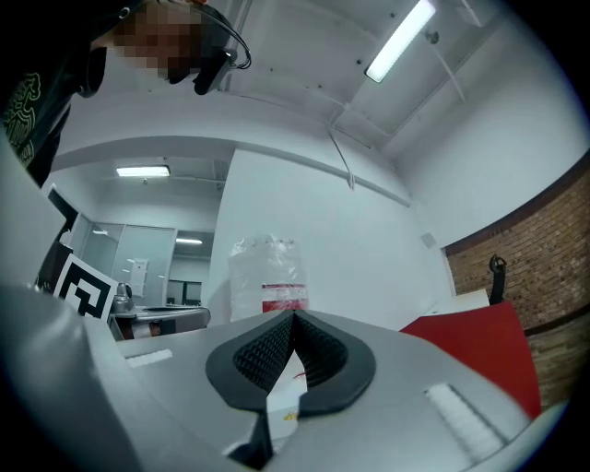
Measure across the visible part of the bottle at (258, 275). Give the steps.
True span ≈ 22.3 cm
Edges: (230, 280), (302, 269)
Span in pixels = sqrt((302 - 230)^2 + (280 - 269)^2) = 73 px
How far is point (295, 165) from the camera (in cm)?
99.8
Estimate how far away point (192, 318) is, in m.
0.15
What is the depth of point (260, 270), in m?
0.36
